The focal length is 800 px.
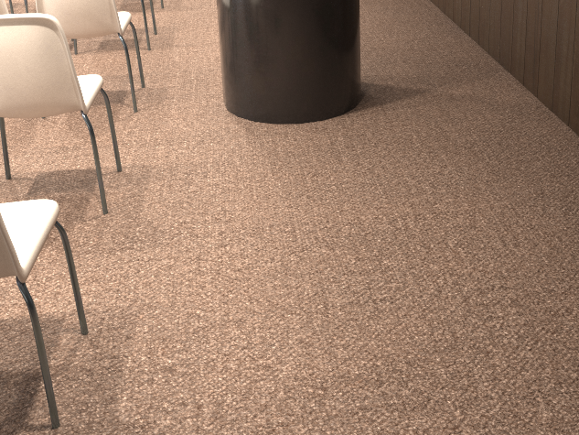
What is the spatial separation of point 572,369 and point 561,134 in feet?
5.93

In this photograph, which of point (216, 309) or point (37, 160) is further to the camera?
point (37, 160)

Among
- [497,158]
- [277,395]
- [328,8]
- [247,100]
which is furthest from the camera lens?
[247,100]

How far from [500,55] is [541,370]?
2.92 m

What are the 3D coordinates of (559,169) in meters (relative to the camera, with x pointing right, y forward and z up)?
(1.23, 3.65, 0.21)

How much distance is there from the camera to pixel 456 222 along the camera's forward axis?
328cm

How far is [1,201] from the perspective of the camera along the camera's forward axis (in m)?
3.64

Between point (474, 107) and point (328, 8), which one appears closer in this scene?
point (328, 8)

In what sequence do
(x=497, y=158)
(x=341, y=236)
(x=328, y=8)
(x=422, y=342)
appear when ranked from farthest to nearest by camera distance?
(x=328, y=8) > (x=497, y=158) > (x=341, y=236) > (x=422, y=342)

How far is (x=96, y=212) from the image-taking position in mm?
3508

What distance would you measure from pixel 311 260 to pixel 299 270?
78 mm

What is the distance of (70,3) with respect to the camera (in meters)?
4.15

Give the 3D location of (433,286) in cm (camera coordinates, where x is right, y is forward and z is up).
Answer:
(51, 291, -24)

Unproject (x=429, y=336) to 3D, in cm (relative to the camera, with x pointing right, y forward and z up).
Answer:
(45, 267, -37)

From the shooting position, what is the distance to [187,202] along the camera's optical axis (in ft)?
11.6

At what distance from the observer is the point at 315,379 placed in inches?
99.4

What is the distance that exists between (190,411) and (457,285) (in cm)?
103

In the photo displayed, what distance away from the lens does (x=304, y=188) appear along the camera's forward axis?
3614 millimetres

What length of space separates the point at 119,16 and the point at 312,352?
9.01ft

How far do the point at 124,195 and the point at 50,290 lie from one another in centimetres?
73

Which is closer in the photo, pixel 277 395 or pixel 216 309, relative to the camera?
pixel 277 395

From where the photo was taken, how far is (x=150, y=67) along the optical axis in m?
5.24

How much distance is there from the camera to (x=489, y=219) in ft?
10.8
